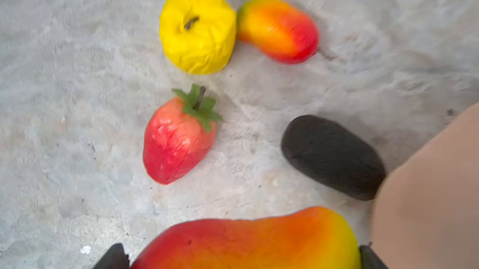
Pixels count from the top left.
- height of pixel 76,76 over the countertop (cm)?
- 0.0 cm
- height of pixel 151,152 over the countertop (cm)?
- 3.0 cm
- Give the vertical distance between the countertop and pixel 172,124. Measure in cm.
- 4.4 cm
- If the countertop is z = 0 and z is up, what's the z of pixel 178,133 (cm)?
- 4.3 cm
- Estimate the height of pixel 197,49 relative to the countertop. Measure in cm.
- 5.0 cm
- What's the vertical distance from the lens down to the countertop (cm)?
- 25.7 cm
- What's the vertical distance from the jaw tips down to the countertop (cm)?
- 15.5 cm
